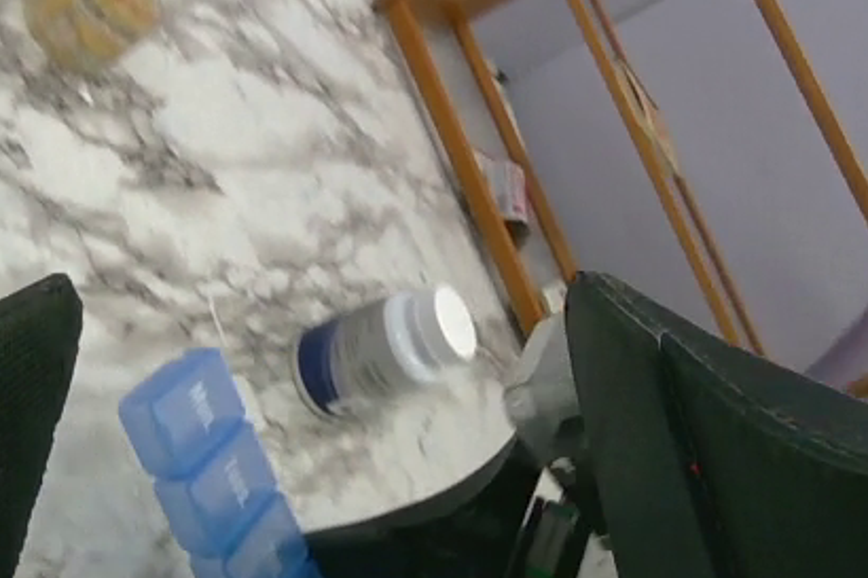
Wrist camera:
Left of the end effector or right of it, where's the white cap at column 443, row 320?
right
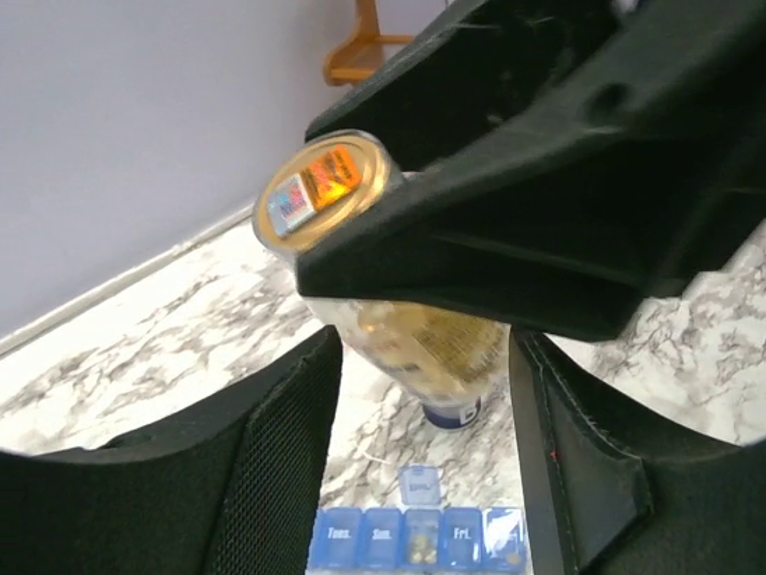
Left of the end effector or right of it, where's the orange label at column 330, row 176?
left
